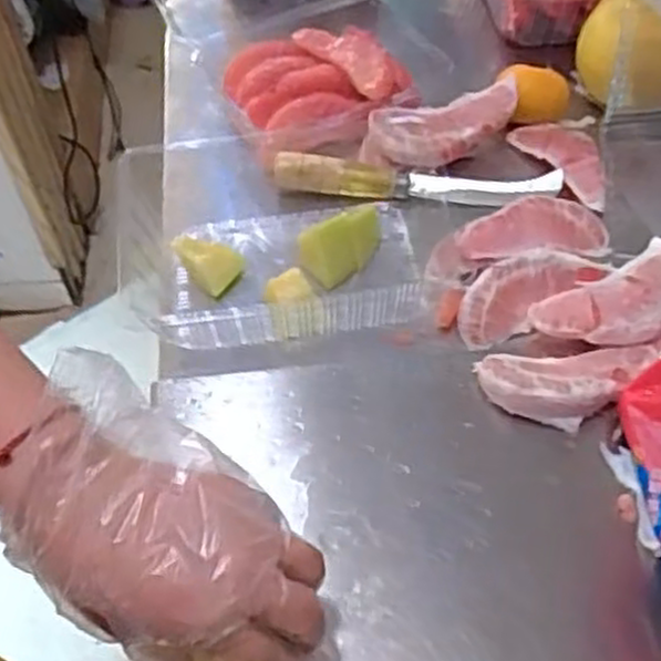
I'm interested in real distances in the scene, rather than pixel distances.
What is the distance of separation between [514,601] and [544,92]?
1.313ft

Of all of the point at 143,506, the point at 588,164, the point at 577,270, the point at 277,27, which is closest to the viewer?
the point at 143,506

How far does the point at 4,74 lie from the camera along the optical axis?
1.36m

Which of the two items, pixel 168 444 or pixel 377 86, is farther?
pixel 377 86

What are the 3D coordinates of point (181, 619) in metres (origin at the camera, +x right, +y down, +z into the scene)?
(-0.059, 0.114, 0.325)

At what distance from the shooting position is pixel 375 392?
0.51 metres

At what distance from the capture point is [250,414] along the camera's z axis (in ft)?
1.67

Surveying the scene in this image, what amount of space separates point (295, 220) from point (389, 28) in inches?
7.57

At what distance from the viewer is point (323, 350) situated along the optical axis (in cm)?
53.7

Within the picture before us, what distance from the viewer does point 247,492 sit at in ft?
1.20

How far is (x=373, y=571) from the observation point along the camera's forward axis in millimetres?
436

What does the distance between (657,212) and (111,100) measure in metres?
1.55

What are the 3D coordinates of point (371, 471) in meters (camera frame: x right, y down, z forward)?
(0.023, 0.081, 0.477)

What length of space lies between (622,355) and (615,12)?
272 mm

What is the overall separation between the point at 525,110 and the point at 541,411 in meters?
0.28

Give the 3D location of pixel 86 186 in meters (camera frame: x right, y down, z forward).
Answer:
(-0.478, -0.278, 1.722)

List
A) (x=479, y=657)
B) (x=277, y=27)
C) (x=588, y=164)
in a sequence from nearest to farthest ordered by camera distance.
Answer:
(x=479, y=657) → (x=588, y=164) → (x=277, y=27)

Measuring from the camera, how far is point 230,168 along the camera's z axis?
25.15 inches

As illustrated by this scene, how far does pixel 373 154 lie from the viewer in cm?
64.1

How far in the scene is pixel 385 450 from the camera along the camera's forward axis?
1.596 ft

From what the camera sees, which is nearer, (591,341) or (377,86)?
(591,341)

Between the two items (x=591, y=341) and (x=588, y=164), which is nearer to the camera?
(x=591, y=341)

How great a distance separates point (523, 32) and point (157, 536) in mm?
565
